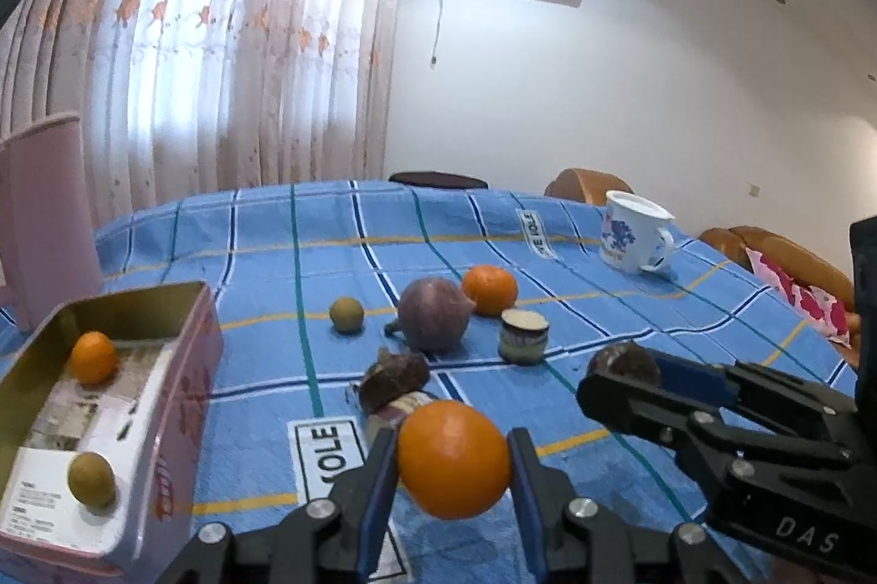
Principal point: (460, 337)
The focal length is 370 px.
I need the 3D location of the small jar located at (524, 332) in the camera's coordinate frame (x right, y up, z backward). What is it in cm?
(4.7, 0.9, -23.8)

